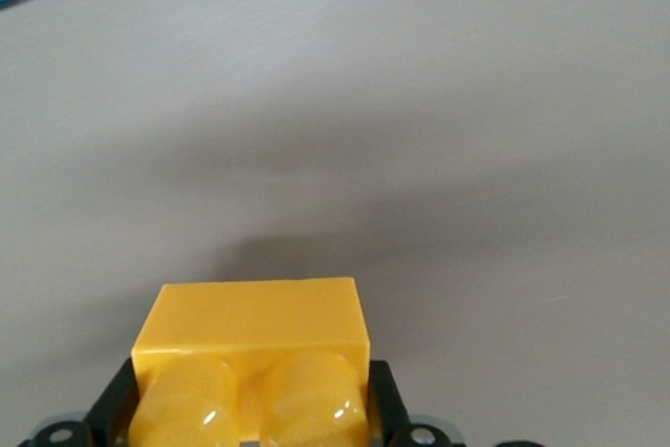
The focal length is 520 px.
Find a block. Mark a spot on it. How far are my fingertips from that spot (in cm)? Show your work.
Where the fingertips would meet: at (257, 383), depth ≈ 16.4 cm
Block: at (260, 361), depth ≈ 13.2 cm
Forward = object depth - fingertip depth = 13.2 - 16.4 = -3.2 cm
Right of the fingertips ≈ 0.3 cm
Down from the fingertips ≈ -1.8 cm
Distance = √(forward² + right² + down²) = √((-3.2)² + 0.3² + (-1.8)²) = 3.7 cm
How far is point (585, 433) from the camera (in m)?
0.266
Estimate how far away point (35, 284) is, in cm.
23.9
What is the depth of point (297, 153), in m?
0.230
